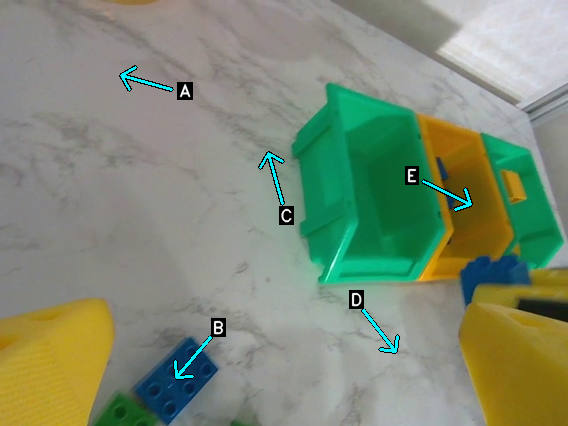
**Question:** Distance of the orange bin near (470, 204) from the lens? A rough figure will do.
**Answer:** Approximately 43cm

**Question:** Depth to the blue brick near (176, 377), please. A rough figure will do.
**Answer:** Approximately 23cm

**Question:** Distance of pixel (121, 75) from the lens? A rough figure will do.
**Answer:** Approximately 31cm

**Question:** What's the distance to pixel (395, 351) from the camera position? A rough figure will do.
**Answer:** Approximately 36cm

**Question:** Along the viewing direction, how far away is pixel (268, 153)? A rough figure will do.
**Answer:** Approximately 36cm

